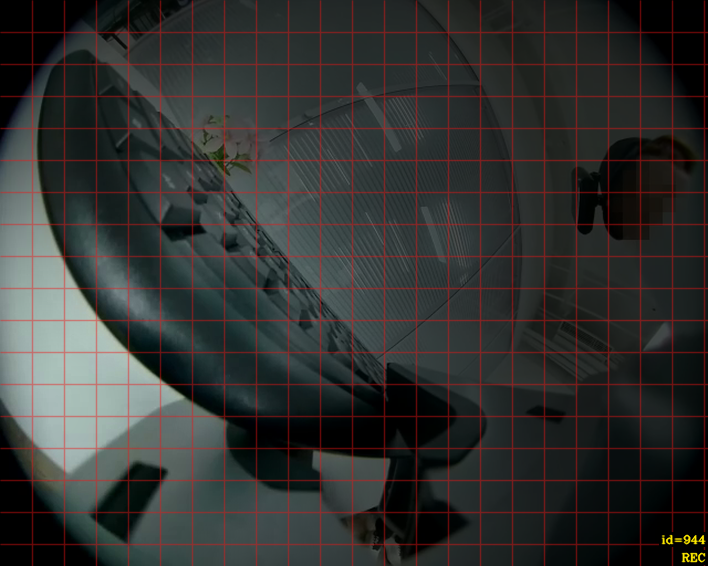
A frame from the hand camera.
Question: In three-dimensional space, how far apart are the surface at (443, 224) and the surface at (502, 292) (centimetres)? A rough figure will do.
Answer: 104cm.

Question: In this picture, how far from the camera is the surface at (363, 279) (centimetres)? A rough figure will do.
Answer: 68cm.

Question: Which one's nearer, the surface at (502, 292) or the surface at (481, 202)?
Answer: The surface at (481, 202).

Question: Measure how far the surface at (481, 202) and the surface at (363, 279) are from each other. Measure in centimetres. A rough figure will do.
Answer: 85cm.

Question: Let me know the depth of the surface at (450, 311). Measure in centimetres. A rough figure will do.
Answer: 96cm.

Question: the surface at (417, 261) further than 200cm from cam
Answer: No.

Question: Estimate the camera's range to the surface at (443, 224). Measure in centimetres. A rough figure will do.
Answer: 73cm.

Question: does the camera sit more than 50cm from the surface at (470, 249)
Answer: Yes.

